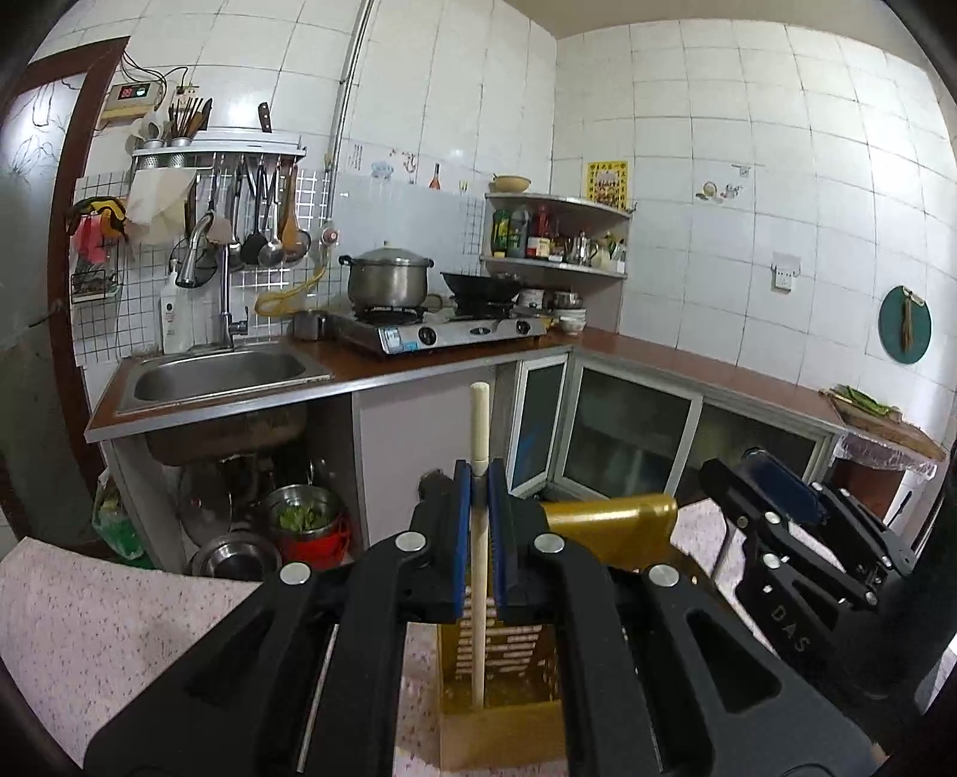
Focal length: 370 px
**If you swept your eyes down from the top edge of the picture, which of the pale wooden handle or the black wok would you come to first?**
the black wok

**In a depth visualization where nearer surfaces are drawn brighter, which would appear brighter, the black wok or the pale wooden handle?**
the pale wooden handle

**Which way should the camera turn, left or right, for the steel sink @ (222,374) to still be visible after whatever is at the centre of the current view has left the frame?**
left

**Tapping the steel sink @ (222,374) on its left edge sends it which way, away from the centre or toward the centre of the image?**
toward the centre

